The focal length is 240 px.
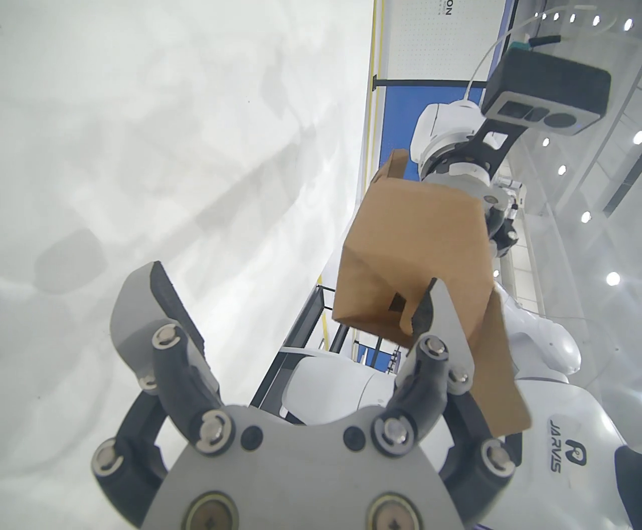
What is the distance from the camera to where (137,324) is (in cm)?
7.6

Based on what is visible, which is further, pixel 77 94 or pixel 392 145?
pixel 392 145

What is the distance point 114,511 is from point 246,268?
9.52 inches

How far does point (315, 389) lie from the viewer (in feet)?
1.832

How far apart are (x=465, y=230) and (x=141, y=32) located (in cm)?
21.4

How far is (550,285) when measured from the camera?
4.009 meters

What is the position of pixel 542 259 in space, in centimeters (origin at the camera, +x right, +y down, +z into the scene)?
(444.2, -18.6, 429.0)

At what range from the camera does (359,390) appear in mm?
521

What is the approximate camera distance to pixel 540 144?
4.778m

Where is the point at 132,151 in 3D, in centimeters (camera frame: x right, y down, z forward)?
(-10.0, -6.7, 13.3)

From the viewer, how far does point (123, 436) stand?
2.60 inches

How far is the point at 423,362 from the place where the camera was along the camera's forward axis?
0.077 m

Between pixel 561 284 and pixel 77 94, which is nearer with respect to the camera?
pixel 77 94

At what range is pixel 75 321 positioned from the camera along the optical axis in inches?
4.98

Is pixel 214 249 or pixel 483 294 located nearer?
pixel 483 294

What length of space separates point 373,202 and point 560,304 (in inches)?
217.75

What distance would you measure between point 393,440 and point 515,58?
21.0 centimetres
